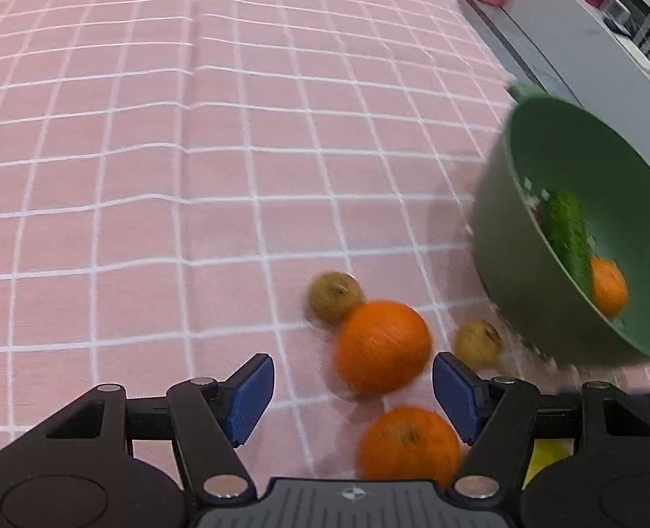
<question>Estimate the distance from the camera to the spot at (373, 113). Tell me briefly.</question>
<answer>Roughly 316 millimeters from the viewpoint.</answer>
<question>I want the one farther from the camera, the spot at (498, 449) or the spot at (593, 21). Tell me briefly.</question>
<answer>the spot at (593, 21)</answer>
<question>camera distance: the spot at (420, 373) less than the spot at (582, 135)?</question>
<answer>yep</answer>
